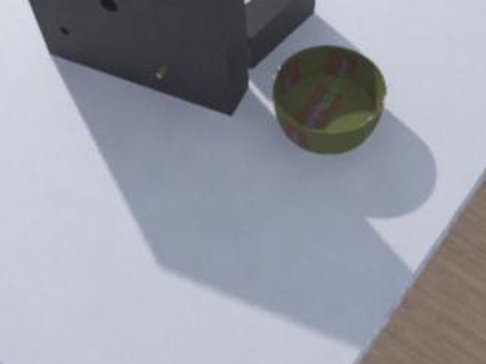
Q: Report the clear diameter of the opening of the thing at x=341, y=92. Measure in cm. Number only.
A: 10
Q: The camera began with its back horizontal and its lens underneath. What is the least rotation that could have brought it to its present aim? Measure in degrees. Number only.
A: 32
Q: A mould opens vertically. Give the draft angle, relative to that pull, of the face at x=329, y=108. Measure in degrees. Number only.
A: 90
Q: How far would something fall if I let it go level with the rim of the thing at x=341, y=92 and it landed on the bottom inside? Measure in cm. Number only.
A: 4
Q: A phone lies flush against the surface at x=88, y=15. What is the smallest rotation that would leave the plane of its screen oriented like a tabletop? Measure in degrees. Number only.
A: 90
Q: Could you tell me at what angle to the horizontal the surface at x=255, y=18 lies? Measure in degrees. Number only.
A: 0
